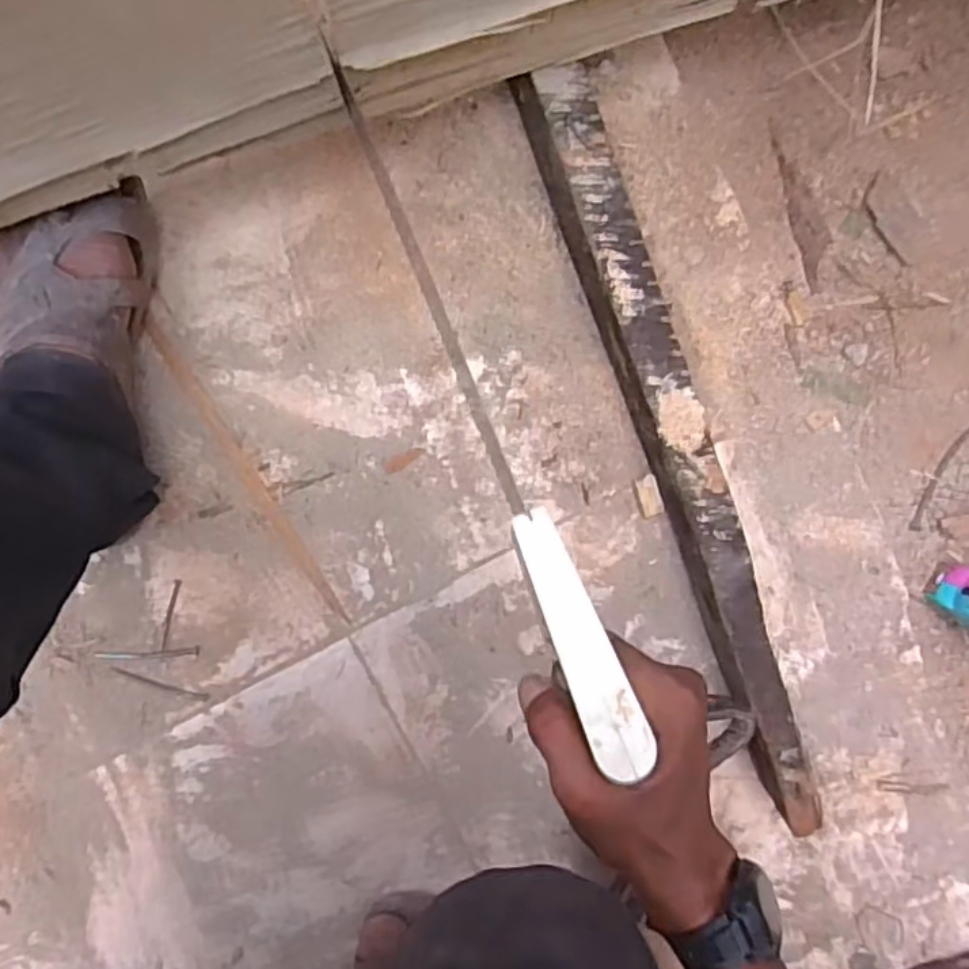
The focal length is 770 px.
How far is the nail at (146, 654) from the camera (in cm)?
55.2
